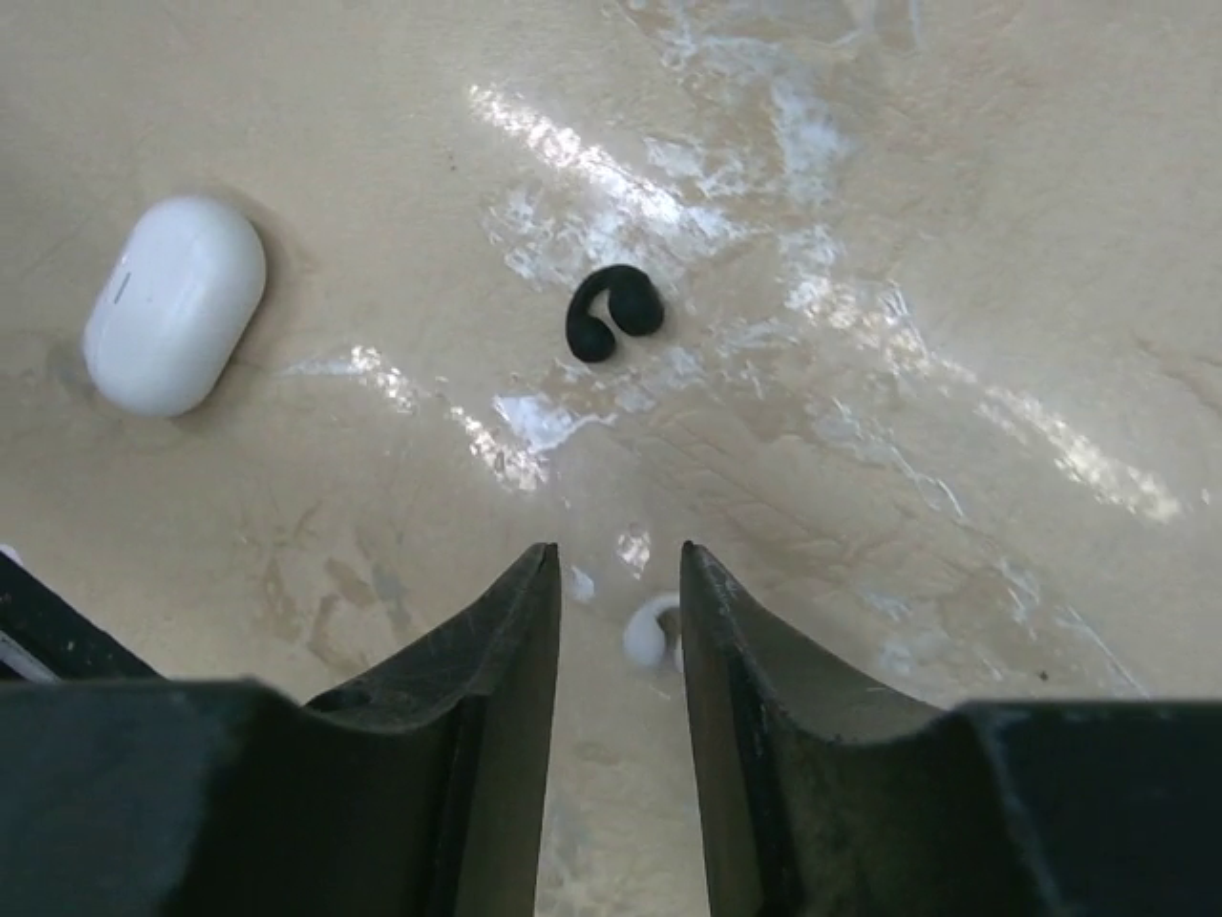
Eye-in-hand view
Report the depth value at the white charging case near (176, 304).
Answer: Somewhere near 20.4 centimetres.
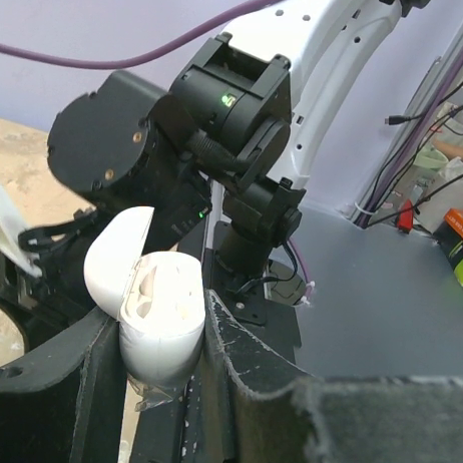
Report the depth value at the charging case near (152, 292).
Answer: Somewhere near 11.5 centimetres.
